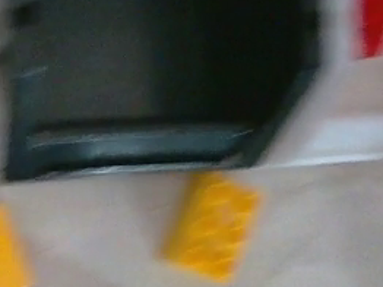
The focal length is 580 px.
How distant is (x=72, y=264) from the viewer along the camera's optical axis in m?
0.264

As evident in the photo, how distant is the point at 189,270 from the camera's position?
293 mm

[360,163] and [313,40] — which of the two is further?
[360,163]

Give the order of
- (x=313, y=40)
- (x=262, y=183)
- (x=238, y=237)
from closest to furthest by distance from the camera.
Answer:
(x=313, y=40)
(x=238, y=237)
(x=262, y=183)

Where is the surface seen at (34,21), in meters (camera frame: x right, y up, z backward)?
(-0.050, 0.040, -0.183)

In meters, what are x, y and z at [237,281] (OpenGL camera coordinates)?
(0.023, -0.072, -0.306)

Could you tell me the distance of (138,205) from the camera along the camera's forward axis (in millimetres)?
281

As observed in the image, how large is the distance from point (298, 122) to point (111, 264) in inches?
4.22

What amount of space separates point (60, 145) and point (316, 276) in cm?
17.6

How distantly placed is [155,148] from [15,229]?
0.075 m

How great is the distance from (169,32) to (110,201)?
86 millimetres

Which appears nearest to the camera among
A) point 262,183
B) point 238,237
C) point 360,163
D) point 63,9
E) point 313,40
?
point 313,40

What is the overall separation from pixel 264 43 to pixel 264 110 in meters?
0.029

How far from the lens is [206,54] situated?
0.952 feet

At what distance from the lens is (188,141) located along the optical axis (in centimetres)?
24.8

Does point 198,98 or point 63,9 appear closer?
point 63,9

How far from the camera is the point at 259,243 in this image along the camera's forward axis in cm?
31.2

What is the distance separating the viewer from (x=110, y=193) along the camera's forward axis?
0.900 ft

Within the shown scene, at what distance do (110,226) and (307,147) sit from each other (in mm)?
98

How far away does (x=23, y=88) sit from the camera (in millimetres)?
189

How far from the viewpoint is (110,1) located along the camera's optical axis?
272mm

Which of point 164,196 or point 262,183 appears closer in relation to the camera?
point 164,196

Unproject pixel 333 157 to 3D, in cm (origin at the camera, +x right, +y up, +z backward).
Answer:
(6.6, -0.7, -29.3)
